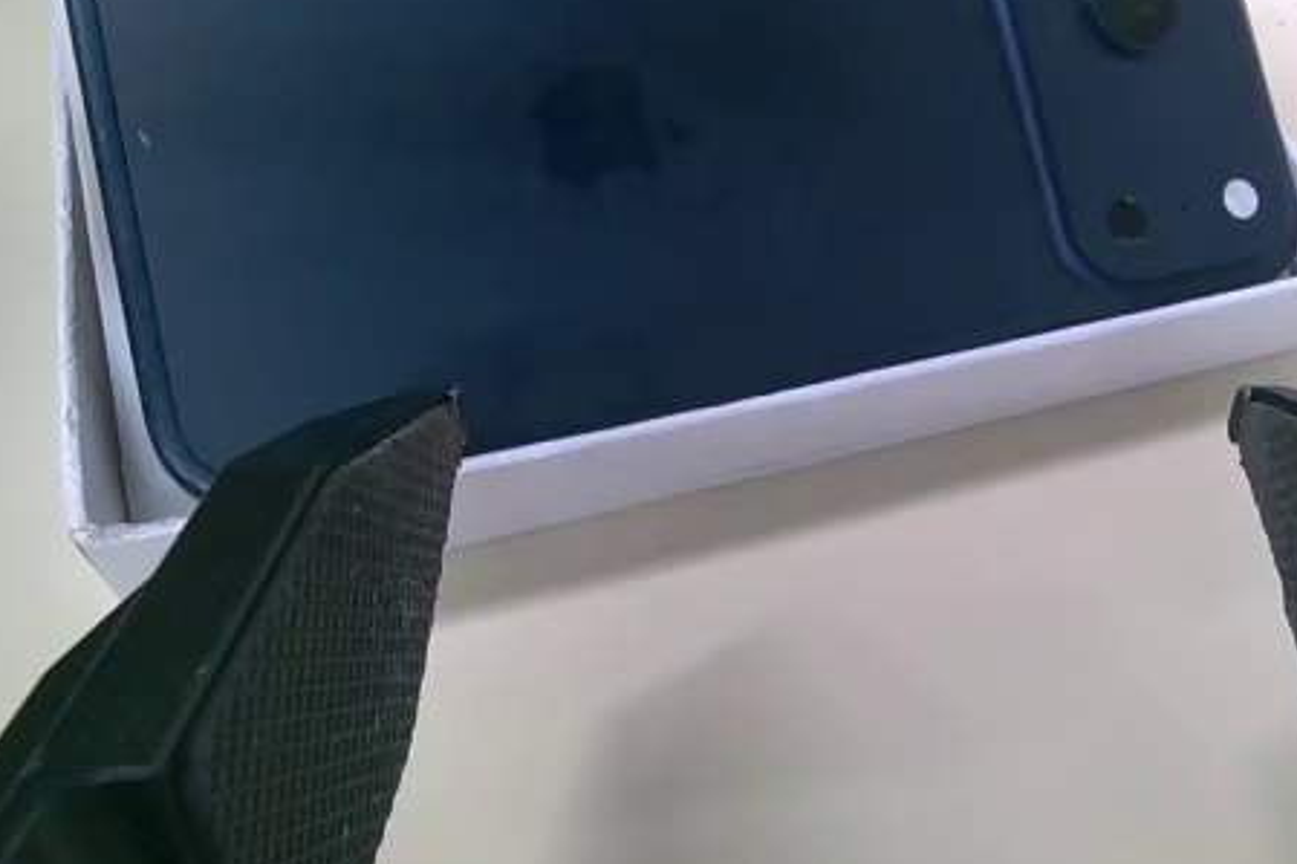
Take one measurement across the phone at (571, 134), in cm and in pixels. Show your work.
Physical size ~ 16.5 cm
Edges: (100, 196), (1254, 46)
Apparent size = sqrt((1254 - 100)**2 + (196 - 46)**2) = 1164 px
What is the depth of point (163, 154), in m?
0.129
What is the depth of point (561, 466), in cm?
13.3
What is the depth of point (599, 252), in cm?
13.5
